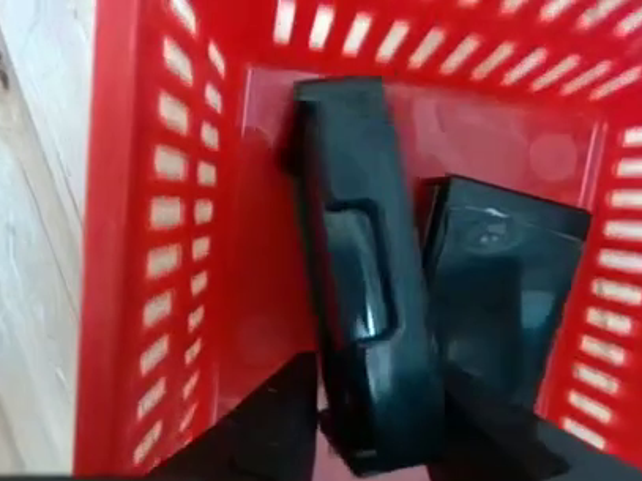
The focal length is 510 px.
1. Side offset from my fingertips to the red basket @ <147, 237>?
Approximately 33 mm left.
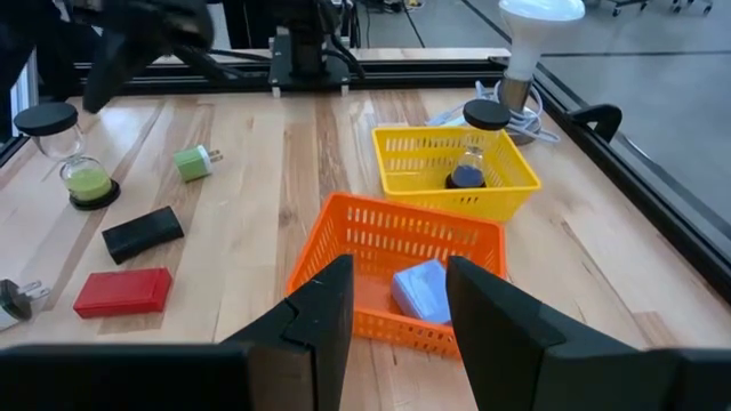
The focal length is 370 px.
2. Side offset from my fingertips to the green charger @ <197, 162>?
Approximately 200 mm left.
